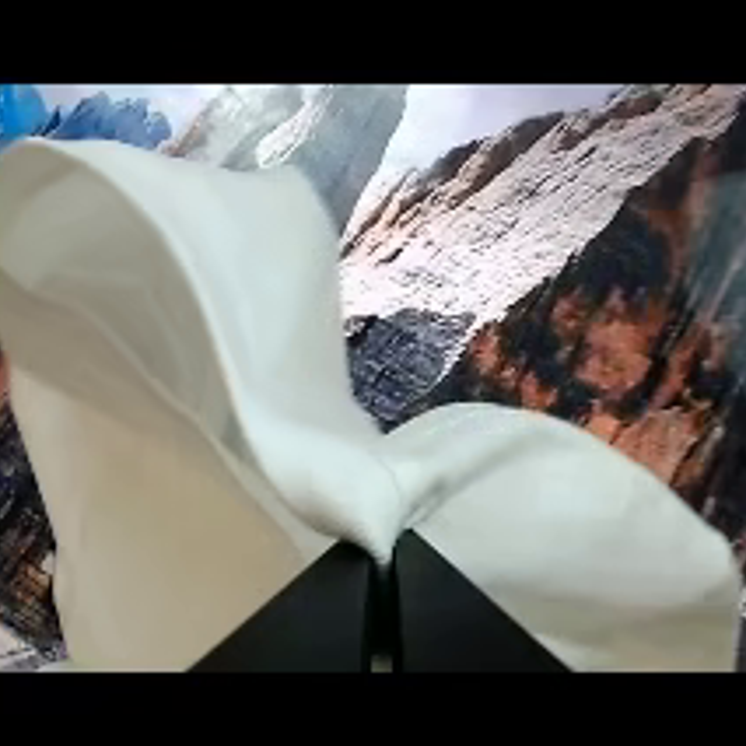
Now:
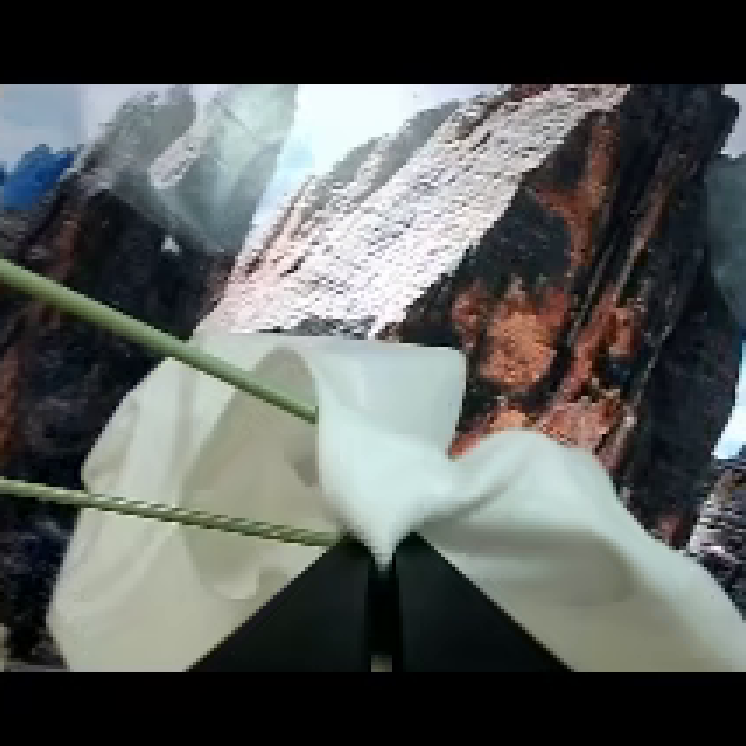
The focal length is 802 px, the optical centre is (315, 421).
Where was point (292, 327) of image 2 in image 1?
[388, 316]
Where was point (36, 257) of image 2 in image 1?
hidden
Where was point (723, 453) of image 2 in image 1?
out of view
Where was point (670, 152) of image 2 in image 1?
out of view
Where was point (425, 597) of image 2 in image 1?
on the gripper
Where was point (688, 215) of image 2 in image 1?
out of view
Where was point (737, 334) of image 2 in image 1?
out of view
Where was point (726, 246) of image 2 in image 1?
out of view
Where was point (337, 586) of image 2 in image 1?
on the gripper
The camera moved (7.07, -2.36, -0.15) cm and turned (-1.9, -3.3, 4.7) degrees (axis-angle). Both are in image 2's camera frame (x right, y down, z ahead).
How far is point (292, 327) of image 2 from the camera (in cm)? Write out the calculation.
Same point in image 1: (388, 316)
Lens distortion: small
With the camera's turn undone = (388, 316) rotated by (1.9, 3.3, -4.7) degrees = (425, 280)
Parallax in x = 425 − 292 = 133 px
Pixels from centre = 425 − 315 = 110 px
Depth = (focal length × move right − pixels from centre × move ahead) ÷ parallax = (802 × 7.07 − 110 × (-0.15)) ÷ 133 = (5670.14 − (-16.5)) ÷ 133 = 5686.64 ÷ 133 = 42.8 cm
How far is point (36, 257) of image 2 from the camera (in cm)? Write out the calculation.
Same point in image 1: hidden, so can't triangulate
Estimated depth ≈ 44.9 cm
